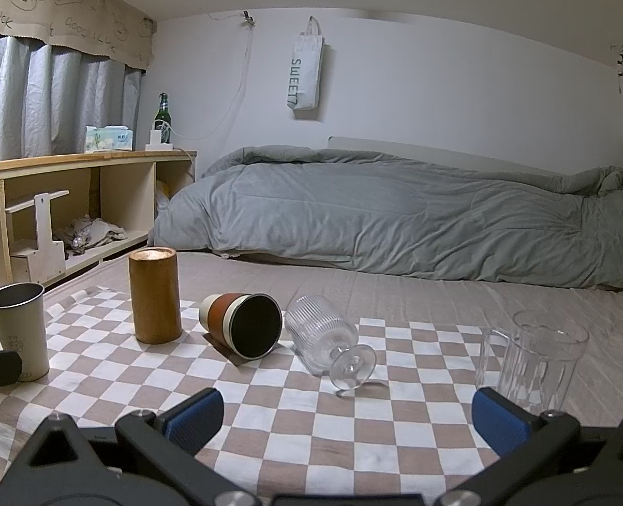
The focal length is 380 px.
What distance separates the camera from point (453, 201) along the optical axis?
1250 millimetres

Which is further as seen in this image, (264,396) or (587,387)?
(587,387)

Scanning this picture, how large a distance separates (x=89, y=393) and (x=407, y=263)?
0.948 meters

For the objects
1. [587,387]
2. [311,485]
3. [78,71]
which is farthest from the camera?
[78,71]

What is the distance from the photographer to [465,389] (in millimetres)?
408

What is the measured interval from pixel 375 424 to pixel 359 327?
0.746 feet

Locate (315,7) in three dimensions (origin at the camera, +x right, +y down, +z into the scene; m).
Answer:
(-0.009, -1.015, 1.358)

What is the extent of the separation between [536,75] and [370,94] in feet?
2.374

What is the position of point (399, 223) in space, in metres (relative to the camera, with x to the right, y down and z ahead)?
(0.269, -0.094, 1.166)

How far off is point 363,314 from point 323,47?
44.66 inches

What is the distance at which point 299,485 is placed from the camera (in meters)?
0.271

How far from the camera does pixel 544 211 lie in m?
1.215

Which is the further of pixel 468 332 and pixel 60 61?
pixel 60 61

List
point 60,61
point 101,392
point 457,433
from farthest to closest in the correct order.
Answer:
point 60,61, point 101,392, point 457,433

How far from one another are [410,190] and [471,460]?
1.080 m

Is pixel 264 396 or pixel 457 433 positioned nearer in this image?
pixel 457 433

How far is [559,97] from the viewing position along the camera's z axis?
1.306m

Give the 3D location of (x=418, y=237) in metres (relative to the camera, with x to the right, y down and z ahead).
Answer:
(0.324, -0.051, 1.149)

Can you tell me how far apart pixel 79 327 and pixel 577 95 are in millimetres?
1869

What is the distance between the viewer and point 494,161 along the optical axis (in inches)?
55.32

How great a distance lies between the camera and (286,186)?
125.7cm

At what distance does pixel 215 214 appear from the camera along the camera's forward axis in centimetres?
118.3

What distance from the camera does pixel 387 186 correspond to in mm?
1281
